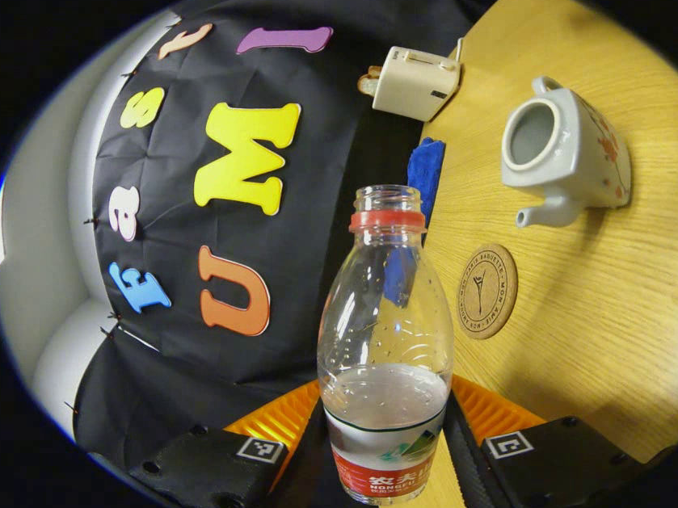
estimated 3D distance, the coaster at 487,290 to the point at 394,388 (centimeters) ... 17.1
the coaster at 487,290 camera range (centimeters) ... 20.7
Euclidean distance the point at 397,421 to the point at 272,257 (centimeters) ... 63.7
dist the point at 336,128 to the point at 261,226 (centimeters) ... 34.4
